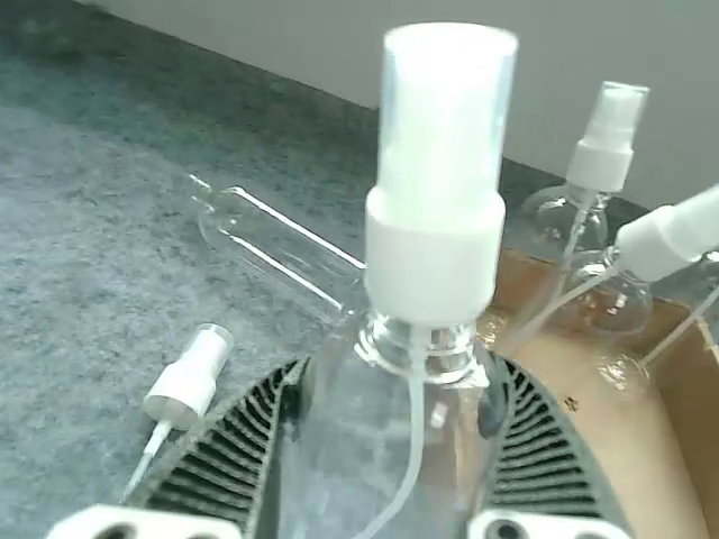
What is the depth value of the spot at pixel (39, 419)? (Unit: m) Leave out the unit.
0.189
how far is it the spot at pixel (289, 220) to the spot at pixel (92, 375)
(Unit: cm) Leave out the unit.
14.1
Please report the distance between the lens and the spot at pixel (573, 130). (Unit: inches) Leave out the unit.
16.9
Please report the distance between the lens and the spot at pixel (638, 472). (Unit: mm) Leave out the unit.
253
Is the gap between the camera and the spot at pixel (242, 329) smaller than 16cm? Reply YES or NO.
NO
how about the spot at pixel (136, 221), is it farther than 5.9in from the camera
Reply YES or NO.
YES
